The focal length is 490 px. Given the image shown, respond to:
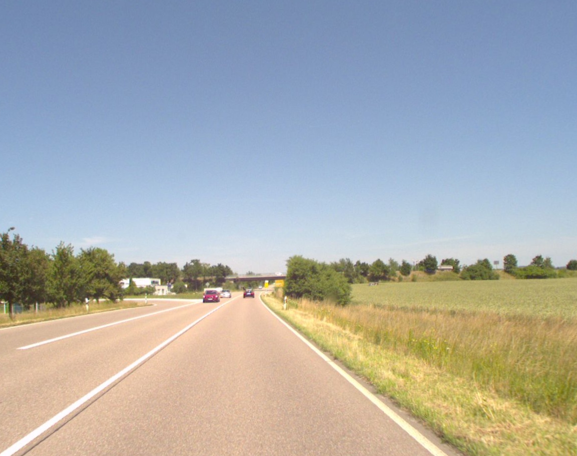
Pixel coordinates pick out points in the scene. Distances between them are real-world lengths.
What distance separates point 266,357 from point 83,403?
5.00 metres

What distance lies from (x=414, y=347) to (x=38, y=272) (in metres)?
26.8

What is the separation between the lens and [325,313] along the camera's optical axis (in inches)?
994

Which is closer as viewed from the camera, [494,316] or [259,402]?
[259,402]

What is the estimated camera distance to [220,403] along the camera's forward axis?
626 cm

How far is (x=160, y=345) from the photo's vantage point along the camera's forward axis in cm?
1270

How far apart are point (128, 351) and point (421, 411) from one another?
314 inches

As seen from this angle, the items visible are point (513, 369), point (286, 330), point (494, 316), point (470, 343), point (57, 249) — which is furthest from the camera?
point (57, 249)

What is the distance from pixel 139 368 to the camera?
892 cm

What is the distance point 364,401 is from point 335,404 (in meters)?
0.52

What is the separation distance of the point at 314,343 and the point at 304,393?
629 centimetres

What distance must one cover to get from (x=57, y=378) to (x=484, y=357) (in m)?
7.78

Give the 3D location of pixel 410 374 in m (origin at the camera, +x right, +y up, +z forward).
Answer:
(1.97, -2.39, 8.04)

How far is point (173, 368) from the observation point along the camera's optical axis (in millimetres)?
8921

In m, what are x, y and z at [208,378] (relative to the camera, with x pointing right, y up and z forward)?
(-1.37, -2.53, 7.91)

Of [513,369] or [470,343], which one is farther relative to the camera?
[470,343]

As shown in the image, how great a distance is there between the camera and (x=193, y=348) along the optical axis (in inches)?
477

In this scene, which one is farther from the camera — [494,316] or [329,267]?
[329,267]

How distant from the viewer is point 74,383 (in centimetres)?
742

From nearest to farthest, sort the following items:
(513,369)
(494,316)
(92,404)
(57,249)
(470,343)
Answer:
(92,404) → (513,369) → (470,343) → (494,316) → (57,249)

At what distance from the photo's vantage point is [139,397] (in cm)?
639

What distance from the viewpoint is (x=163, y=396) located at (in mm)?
6518

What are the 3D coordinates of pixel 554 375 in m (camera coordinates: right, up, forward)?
(3.63, -2.04, 6.98)
